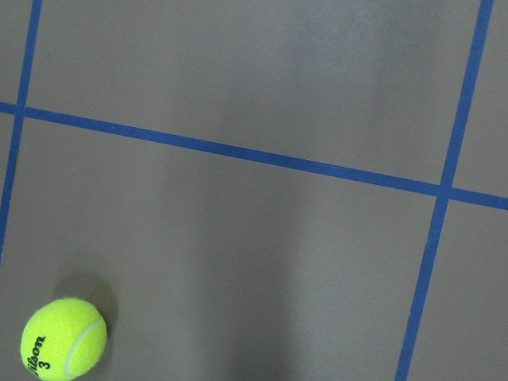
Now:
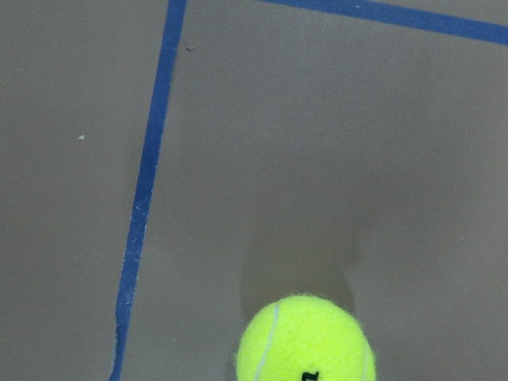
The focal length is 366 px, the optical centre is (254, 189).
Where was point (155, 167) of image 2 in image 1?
[6, 218]
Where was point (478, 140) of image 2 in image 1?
[185, 207]
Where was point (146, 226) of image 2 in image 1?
[2, 253]
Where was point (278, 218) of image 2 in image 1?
[73, 251]
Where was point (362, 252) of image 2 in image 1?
[121, 273]
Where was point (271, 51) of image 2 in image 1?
[67, 153]
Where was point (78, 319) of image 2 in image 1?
out of view
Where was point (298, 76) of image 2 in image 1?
[82, 167]
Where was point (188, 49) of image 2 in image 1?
[24, 151]
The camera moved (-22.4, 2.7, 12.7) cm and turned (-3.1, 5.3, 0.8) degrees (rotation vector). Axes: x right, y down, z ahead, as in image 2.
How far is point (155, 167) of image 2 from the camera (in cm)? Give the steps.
Same point in image 1: (6, 218)
Lens distortion: small
Without the rotation = (6, 218) rotated by (3.1, -5.3, -0.8) degrees = (-46, 203)
Shift in x = -46 - 155 = -201 px
Pixels from centre = -46 - 254 = -300 px
Depth = (focal length * move right - pixels from centre * move ahead) / shift = (366 * (-22.4) - (-300) * 12.7) / (-201) = (-8198.4 - (-3810)) / (-201) = -4388.4 / (-201) = 21.8 cm
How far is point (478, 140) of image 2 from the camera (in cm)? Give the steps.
Same point in image 1: (185, 207)
Lens distortion: small
Without the rotation = (185, 207) rotated by (3.1, -5.3, -0.8) degrees = (149, 189)
Shift in x = 149 - 478 = -329 px
Pixels from centre = 149 - 254 = -105 px
Depth = (focal length * move right - pixels from centre * move ahead) / shift = (366 * (-22.4) - (-105) * 12.7) / (-329) = (-8198.4 - (-1333.5)) / (-329) = -6864.9 / (-329) = 20.9 cm
